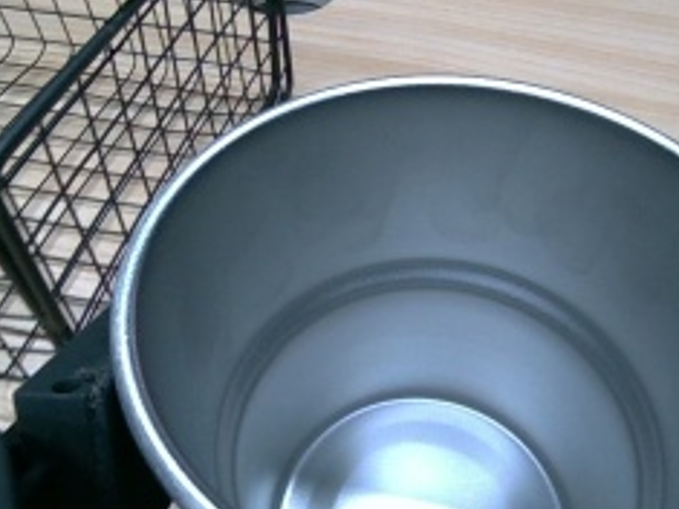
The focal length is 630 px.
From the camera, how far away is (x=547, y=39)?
0.898ft

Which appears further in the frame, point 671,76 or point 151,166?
point 671,76

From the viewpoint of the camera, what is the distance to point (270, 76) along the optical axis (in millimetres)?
252

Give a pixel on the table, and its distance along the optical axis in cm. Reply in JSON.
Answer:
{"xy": [642, 41], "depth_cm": 27.2}

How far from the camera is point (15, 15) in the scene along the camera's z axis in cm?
29.0

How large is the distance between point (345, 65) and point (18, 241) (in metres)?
0.180

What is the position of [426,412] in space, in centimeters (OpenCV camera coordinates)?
(1.6, 2.9, 11.3)

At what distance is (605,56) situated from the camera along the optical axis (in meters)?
0.265

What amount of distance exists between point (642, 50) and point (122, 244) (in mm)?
227

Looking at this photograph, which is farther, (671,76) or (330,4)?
(330,4)

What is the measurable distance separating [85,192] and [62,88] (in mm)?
104

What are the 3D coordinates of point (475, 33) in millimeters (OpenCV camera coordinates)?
(60, -97, 278)

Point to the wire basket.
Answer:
(21, 160)

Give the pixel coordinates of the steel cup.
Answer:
(469, 362)

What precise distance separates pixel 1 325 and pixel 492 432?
135mm

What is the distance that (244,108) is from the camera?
24.0 cm

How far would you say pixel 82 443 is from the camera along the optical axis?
2.55 inches

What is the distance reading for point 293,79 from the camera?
241mm

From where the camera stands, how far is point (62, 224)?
0.196 meters
